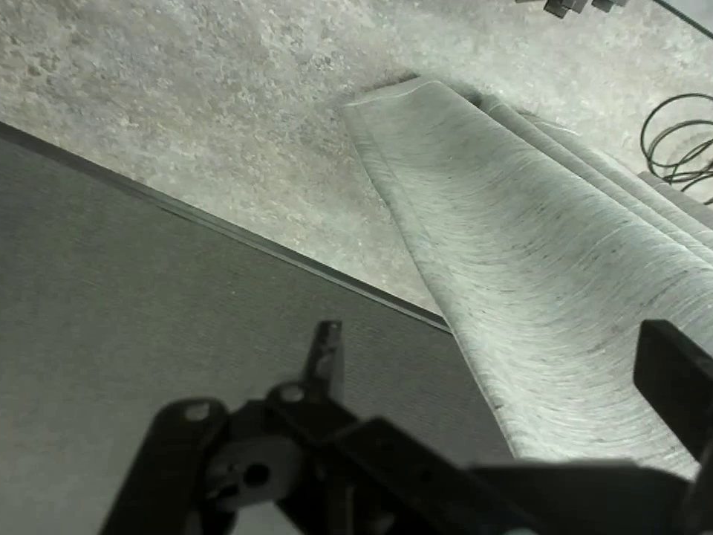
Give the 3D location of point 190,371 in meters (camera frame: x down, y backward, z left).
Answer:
(0.300, -1.590, 0.475)

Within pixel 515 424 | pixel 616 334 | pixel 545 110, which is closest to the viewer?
pixel 515 424

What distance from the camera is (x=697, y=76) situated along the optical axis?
1.269 meters

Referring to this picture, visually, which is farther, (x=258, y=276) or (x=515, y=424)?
(x=258, y=276)

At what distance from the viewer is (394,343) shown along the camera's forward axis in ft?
5.189

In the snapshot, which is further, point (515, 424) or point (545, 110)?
point (545, 110)

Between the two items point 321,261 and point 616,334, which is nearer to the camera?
point 616,334

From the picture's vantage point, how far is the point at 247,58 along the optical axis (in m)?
1.246

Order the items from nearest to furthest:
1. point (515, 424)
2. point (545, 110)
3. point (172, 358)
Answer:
1. point (515, 424)
2. point (545, 110)
3. point (172, 358)

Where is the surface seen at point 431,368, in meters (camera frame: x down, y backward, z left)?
(0.302, -1.622, -0.226)

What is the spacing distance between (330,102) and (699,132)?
0.923 metres

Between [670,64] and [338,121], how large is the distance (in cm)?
79.8

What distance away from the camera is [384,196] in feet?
1.911

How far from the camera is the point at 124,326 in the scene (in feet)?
4.975

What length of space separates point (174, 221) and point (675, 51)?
1.276 metres

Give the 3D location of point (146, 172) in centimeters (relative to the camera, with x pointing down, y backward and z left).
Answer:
(-23.0, -135.2, 50.8)

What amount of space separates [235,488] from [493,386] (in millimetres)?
192

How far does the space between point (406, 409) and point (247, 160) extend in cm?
88.1

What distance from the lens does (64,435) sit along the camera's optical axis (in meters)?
1.671

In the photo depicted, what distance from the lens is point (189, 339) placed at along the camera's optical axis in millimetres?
1545

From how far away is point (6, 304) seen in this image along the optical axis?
57.90 inches

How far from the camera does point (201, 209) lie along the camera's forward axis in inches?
54.89

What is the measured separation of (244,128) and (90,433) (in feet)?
3.426
